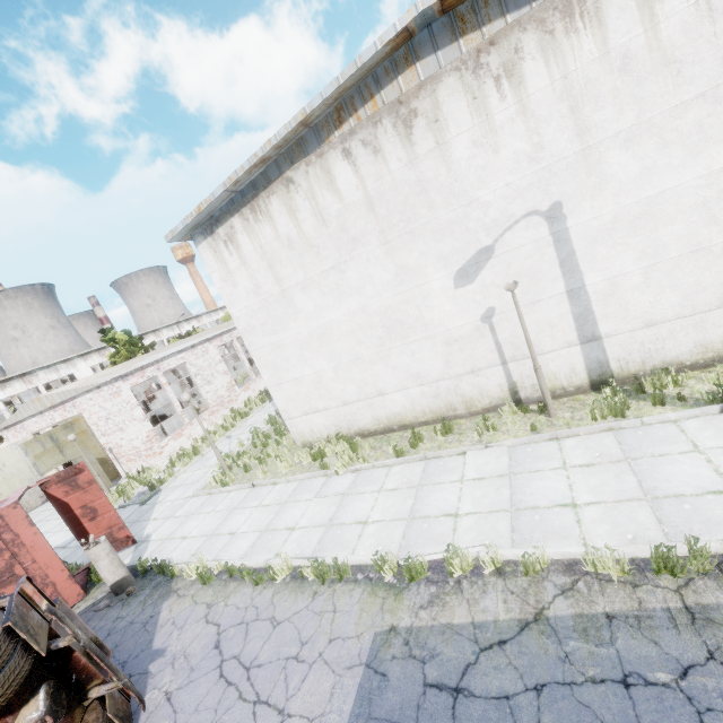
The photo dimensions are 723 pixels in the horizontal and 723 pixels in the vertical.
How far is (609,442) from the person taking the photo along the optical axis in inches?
276

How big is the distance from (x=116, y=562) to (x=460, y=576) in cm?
854

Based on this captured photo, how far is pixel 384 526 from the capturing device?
7371mm

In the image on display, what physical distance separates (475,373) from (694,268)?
4923 millimetres

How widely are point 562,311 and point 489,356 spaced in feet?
6.41

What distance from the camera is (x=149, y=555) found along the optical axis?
10.3m

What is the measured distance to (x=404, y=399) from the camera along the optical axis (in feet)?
35.1

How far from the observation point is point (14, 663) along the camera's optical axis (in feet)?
13.9

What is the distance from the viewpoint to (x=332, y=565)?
664 centimetres

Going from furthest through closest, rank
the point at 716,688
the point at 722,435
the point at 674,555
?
the point at 722,435, the point at 674,555, the point at 716,688

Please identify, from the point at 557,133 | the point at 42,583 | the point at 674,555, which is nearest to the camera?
the point at 674,555

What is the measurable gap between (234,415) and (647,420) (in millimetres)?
18990

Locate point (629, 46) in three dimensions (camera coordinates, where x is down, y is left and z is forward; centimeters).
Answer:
(-569, -486, 654)

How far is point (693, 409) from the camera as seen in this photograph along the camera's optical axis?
6707 millimetres

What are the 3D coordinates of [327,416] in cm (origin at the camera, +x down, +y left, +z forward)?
(181, 114, 1192)

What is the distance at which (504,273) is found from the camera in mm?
8586

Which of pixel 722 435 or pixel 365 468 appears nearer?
pixel 722 435

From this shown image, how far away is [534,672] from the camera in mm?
4078

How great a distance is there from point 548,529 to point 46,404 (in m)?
23.9

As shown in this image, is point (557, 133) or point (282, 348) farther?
point (282, 348)

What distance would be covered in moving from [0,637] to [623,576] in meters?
7.60

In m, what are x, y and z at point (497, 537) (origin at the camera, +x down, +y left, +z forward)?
(2.92, -2.26, 6.01)

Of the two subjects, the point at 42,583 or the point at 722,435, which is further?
the point at 42,583
